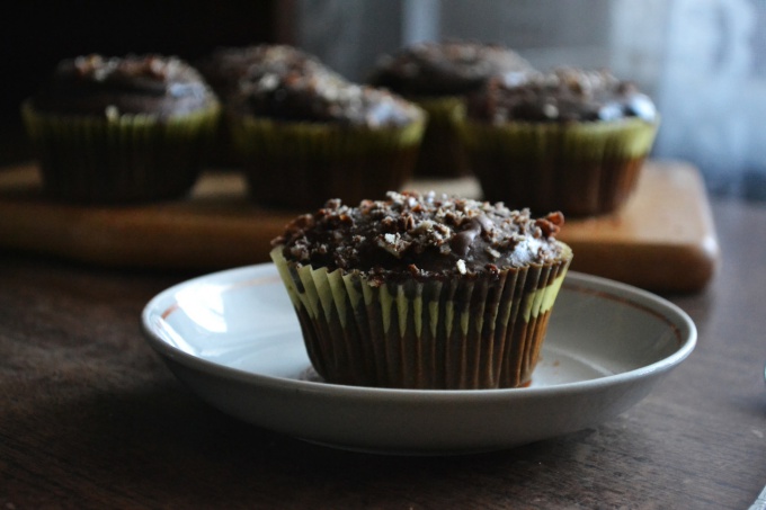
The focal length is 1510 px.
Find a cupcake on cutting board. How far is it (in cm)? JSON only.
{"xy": [322, 139], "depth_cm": 55.5}
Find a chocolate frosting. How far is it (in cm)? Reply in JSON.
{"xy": [421, 236], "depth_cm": 36.9}
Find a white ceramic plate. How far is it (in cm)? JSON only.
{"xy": [286, 399], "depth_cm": 33.6}
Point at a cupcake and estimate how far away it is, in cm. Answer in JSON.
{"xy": [422, 291], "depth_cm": 36.4}
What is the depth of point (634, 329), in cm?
40.2
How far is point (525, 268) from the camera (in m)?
0.37
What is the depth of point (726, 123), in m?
0.69
